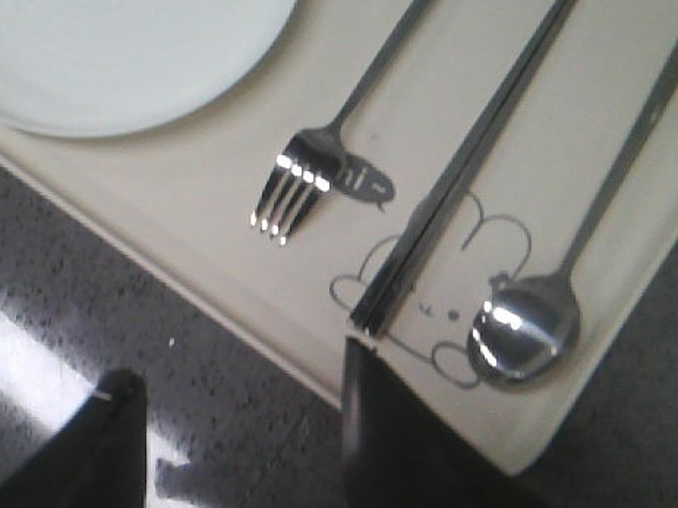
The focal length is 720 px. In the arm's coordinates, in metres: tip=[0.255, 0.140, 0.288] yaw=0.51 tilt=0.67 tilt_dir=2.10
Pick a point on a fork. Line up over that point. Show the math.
Fork: pixel (312, 163)
Spot straight below the gripper: (259, 440)
Error right in the picture ≈ 0.025 m
Error up in the picture ≈ 0.106 m
Picture right, in the arm's axes = (cos(yaw), sin(yaw)) = (cos(0.51), sin(0.51)) = (0.873, 0.488)
Picture up, in the arm's axes = (-sin(yaw), cos(yaw)) = (-0.488, 0.873)
Move = error right · picture right + error up · picture up = 0.025 · (0.873, 0.488) + 0.106 · (-0.488, 0.873) = (-0.030, 0.105) m
Goal = tip + move = (0.255, 0.140) + (-0.030, 0.105) = (0.225, 0.245) m
Length of the move = √((-0.030)² + 0.105²) = 0.109 m
Lined up to begin with (within 0.02 m)? 0.109 ≥ 0.02, so no
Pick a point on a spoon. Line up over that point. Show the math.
Spoon: pixel (526, 325)
Spot straight below the gripper: (259, 440)
Error right in the picture ≈ 0.103 m
Error up in the picture ≈ 0.040 m
Picture right, in the arm's axes = (cos(yaw), sin(yaw)) = (cos(0.51), sin(0.51)) = (0.873, 0.488)
Picture up, in the arm's axes = (-sin(yaw), cos(yaw)) = (-0.488, 0.873)
Move = error right · picture right + error up · picture up = 0.103 · (0.873, 0.488) + 0.040 · (-0.488, 0.873) = (0.070, 0.085) m
Goal = tip + move = (0.255, 0.140) + (0.070, 0.085) = (0.325, 0.225) m
Length of the move = √(0.070² + 0.085²) = 0.110 m
Lined up to begin with (within 0.02 m)? 0.110 ≥ 0.02, so no
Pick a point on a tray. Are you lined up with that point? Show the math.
Tray: pixel (169, 192)
Spot straight below the gripper: (259, 440)
Error right in the picture ≈ -0.034 m
Error up in the picture ≈ 0.101 m
Picture right, in the arm's axes = (cos(yaw), sin(yaw)) = (cos(0.51), sin(0.51)) = (0.873, 0.488)
Picture up, in the arm's axes = (-sin(yaw), cos(yaw)) = (-0.488, 0.873)
Move = error right · picture right + error up · picture up = -0.034 · (0.873, 0.488) + 0.101 · (-0.488, 0.873) = (-0.079, 0.072) m
Goal = tip + move = (0.255, 0.140) + (-0.079, 0.072) = (0.176, 0.212) m
Length of the move = √((-0.079)² + 0.072²) = 0.107 m
Lined up (within 0.02 m)? 0.107 ≥ 0.02, so no
